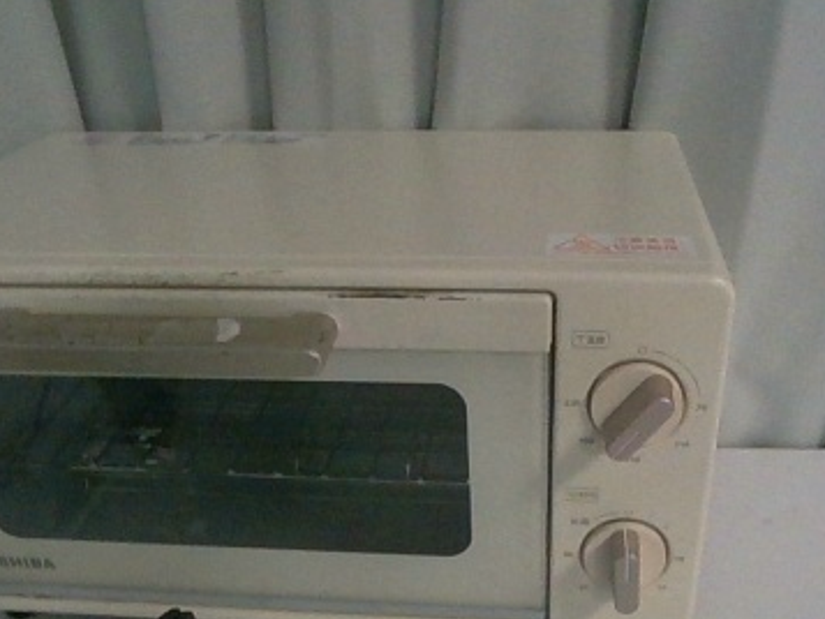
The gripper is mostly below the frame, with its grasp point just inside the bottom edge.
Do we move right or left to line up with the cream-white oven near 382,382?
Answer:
Left.
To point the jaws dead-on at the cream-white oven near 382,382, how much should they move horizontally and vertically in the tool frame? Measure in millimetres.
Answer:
38 mm left, 101 mm down.
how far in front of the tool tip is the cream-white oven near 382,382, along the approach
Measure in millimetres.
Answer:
Approx. 241 mm.
